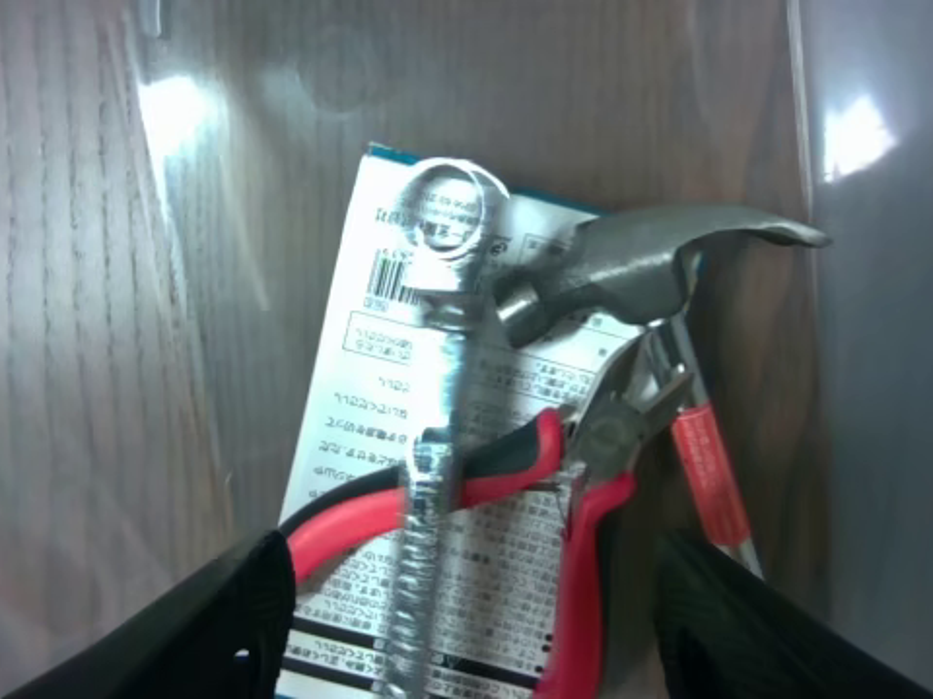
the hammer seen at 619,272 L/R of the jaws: Right
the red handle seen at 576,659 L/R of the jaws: Right
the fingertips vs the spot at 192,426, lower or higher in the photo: Lower
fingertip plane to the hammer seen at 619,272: 5 centimetres
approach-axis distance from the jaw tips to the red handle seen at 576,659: 3 centimetres
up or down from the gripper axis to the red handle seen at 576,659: Down
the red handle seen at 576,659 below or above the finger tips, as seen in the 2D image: Below
